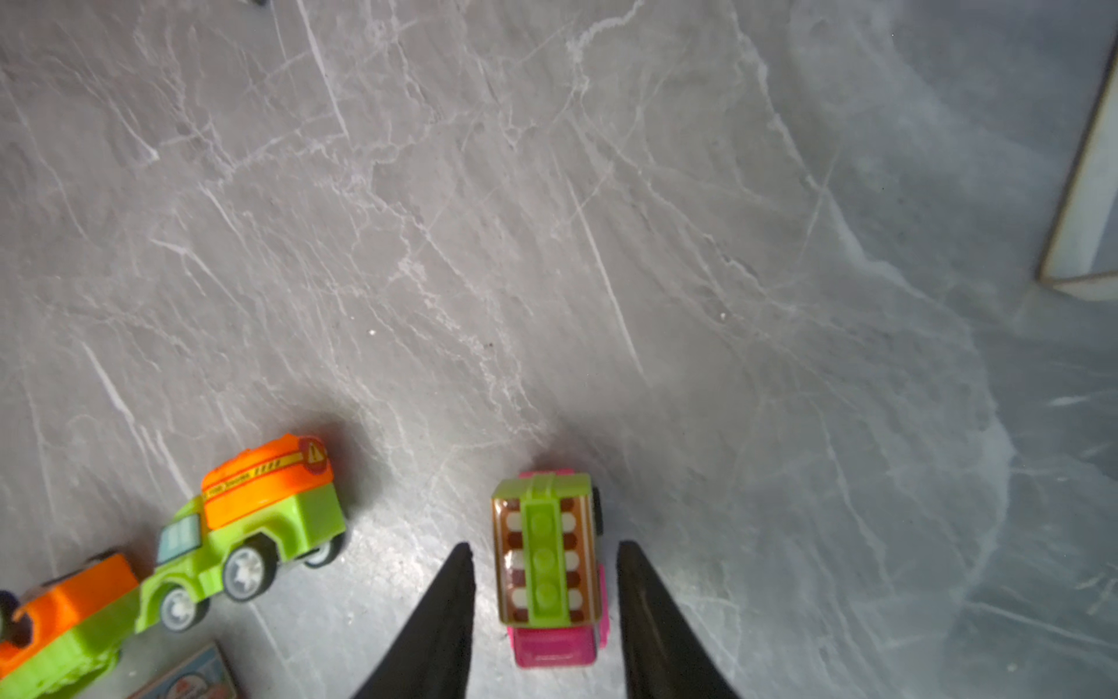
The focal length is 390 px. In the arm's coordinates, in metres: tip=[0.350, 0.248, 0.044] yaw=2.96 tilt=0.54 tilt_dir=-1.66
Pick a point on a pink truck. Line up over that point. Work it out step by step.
Pink truck: pixel (548, 569)
Where the gripper would land: (549, 565)
Offset right in the picture ~ -0.001 m
Offset up in the picture ~ -0.001 m
Picture right, in the arm's axes = (cos(yaw), sin(yaw)) = (cos(2.96), sin(2.96)) = (-0.984, 0.181)
Picture up, in the arm's axes = (-sin(yaw), cos(yaw)) = (-0.181, -0.984)
Move = offset right * picture right + offset up * picture up = -0.001 * (-0.984, 0.181) + (-0.001) * (-0.181, -0.984) = (0.001, 0.001) m
New position = tip + move = (0.350, 0.248) + (0.001, 0.001) = (0.351, 0.249) m
Length of the move = sqrt(0.001**2 + 0.001**2) = 0.001 m
Lined up before moving (within 0.02 m)? 0.001 < 0.02, so yes
